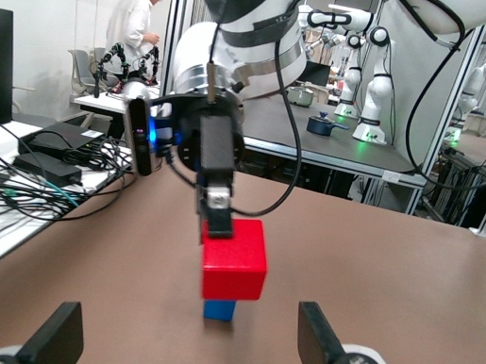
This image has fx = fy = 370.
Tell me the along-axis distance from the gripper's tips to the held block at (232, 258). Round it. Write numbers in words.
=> Twenty-one centimetres.
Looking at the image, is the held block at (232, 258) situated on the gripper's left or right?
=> Right.
